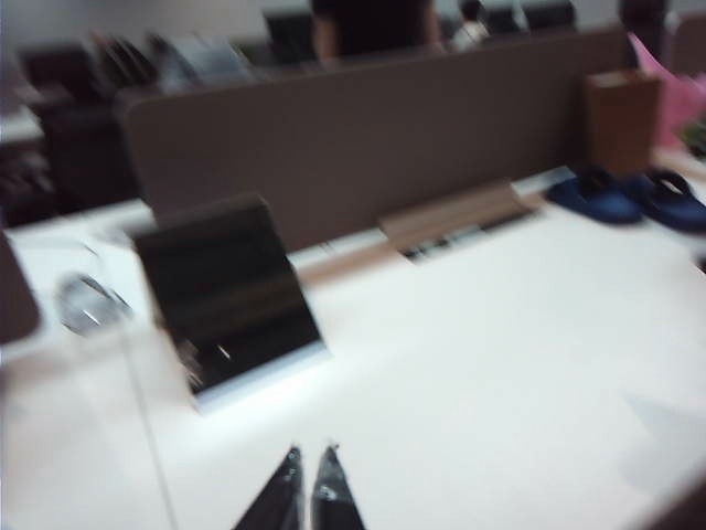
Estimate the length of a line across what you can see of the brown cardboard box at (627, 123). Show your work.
True size ≈ 15.8 cm
Opposite edges: (587, 123), (655, 123)
Size in the image = 655 - 587 = 68 px
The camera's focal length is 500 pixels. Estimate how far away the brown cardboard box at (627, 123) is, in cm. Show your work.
Depth = focal length × true size / size in the image = 500 × 15.8 / 68 = 116.2 cm
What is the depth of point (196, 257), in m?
0.70
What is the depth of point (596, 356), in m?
0.66
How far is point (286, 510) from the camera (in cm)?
8.0
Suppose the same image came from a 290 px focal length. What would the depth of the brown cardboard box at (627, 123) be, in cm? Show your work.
Depth = focal length × true size / size in the image = 290 × 15.8 / 68 = 67.4 cm
